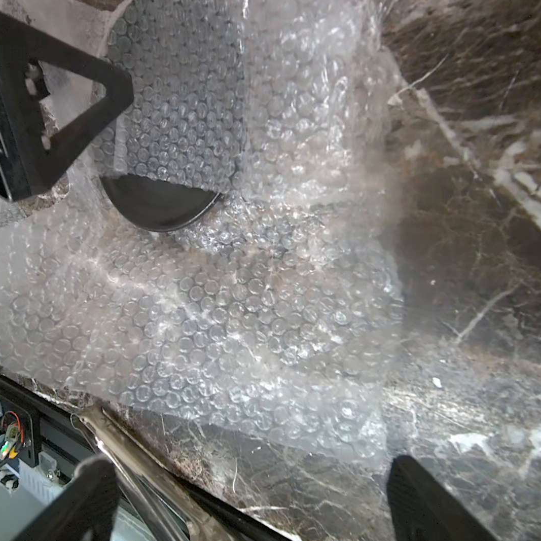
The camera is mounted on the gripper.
Is the gripper pointing at the black dinner plate at x=159, y=205 tightly enough, meaning within 3.8 cm?
A: No B: Yes
Answer:
A
Teleop check — nudging the hand 10 cm forward, would it still be short of the black dinner plate at x=159, y=205?
A: No B: Yes
Answer:
B
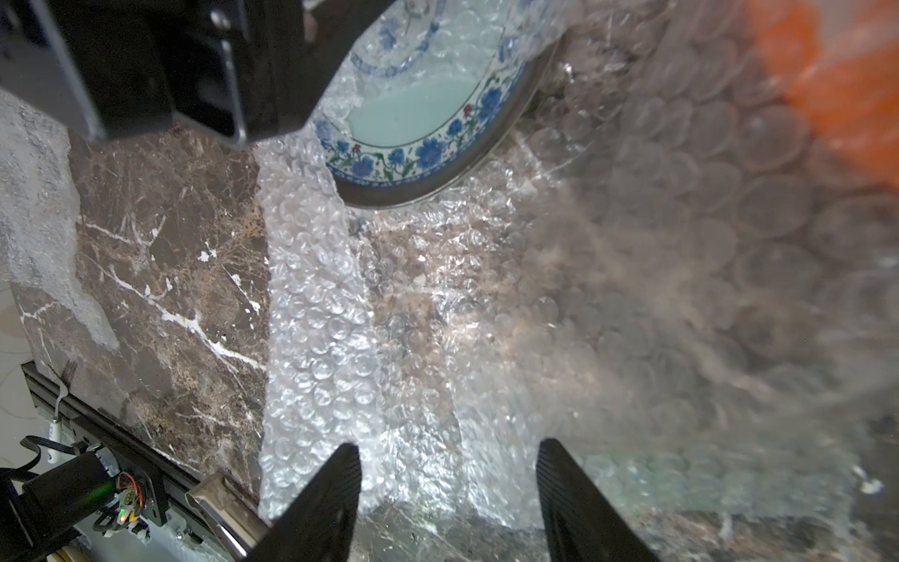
Is the gripper pointing at the pale plate at x=414, y=121 tightly enough, meaning within 4 cm?
A: No B: Yes
Answer:
A
Teleop check — nudging the hand 20 cm forward, would it still be short of the pale plate at x=414, y=121?
A: No B: Yes
Answer:
A
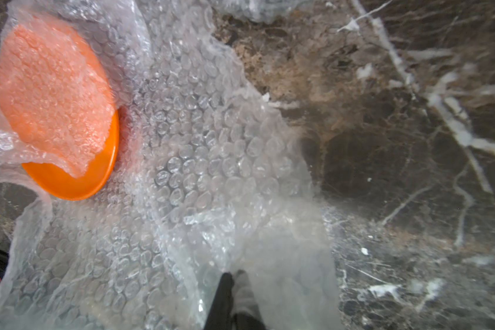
Teleop check — nudging the hand 17 cm forward, would it still be short of the orange plate at x=74, y=183?
A: No B: Yes
Answer:
A
